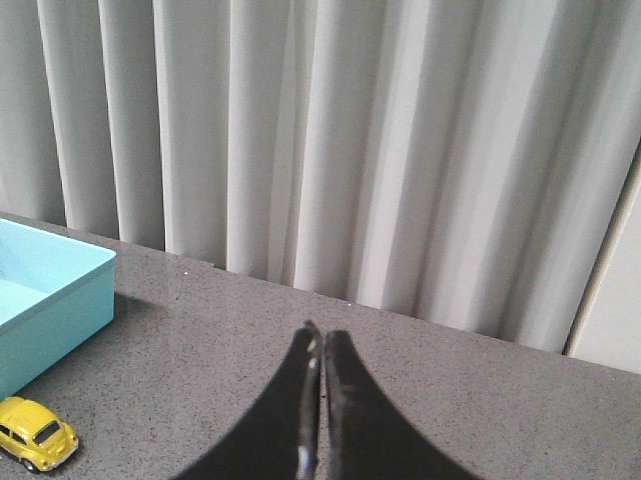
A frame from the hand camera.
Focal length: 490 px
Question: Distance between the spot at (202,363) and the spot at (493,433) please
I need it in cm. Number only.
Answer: 35.6

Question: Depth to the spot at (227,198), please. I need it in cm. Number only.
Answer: 81.1

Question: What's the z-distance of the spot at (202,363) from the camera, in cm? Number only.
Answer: 62.1

